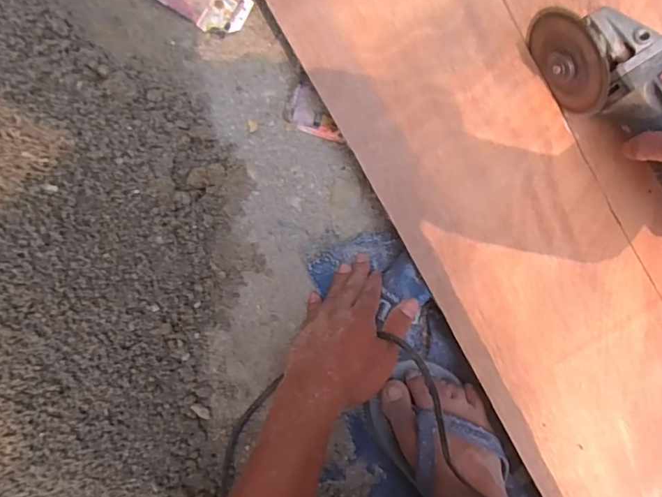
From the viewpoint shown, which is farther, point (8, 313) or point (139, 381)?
point (139, 381)

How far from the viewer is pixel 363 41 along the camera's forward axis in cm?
45.1

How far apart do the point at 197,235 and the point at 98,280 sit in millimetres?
97

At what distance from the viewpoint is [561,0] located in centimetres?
44.1

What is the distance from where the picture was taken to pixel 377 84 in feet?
1.481

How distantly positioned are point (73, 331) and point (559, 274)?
452 mm

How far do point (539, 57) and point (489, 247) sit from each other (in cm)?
18.5

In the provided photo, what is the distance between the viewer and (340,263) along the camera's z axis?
0.482 metres

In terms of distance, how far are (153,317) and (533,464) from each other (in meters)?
0.405

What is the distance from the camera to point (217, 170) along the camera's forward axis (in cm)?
48.1

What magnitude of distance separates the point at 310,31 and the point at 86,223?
26.8 centimetres

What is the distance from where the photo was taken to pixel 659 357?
46.0 centimetres

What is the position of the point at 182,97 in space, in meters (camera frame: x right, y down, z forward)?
(-0.145, -0.148, 0.474)

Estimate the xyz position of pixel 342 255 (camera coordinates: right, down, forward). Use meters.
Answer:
(0.013, 0.008, 0.483)

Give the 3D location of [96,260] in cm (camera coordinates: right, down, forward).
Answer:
(-20.5, 1.1, 42.7)

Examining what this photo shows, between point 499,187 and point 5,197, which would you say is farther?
point 499,187

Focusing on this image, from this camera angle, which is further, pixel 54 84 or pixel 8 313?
pixel 54 84

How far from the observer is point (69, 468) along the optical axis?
414mm

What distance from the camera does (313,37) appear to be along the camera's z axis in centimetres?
45.1

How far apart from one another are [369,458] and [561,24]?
1.490ft

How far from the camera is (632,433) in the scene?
46.0cm
